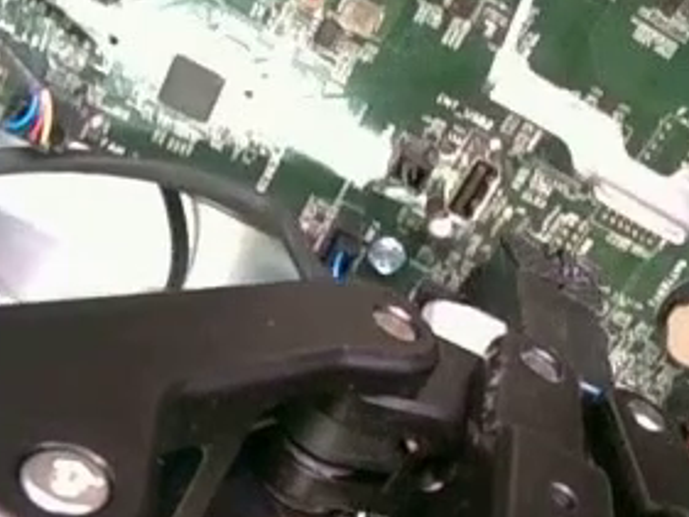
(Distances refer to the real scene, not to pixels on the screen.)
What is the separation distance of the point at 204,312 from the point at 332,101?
11.2 cm

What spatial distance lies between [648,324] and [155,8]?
0.125 metres

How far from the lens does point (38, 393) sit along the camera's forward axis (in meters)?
0.078

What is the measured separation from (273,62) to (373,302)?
9.8 cm

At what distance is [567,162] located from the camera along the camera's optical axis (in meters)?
0.204

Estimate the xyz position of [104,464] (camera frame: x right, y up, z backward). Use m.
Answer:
(-0.018, -0.015, -0.074)

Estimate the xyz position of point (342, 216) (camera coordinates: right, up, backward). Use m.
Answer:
(0.000, 0.009, -0.215)

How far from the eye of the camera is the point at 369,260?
0.218 meters

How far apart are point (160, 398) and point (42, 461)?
0.046 feet

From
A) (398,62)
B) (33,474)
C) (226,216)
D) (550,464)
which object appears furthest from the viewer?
(226,216)

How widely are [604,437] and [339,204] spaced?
106mm

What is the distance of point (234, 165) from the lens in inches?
8.38

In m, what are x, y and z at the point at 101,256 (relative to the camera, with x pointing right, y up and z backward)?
(-0.057, 0.000, -0.241)

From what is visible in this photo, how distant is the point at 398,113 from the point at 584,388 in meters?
0.092

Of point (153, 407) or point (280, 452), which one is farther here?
point (280, 452)

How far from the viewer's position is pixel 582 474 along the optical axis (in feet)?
0.310

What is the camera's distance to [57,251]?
0.241 m

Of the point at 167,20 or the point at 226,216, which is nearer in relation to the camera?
the point at 167,20

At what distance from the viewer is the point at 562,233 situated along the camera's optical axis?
0.212m

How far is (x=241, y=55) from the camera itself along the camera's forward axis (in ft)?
0.664

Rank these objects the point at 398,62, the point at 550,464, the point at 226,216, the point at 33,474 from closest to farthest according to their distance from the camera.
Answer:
the point at 33,474 → the point at 550,464 → the point at 398,62 → the point at 226,216

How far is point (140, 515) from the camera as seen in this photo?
0.071m
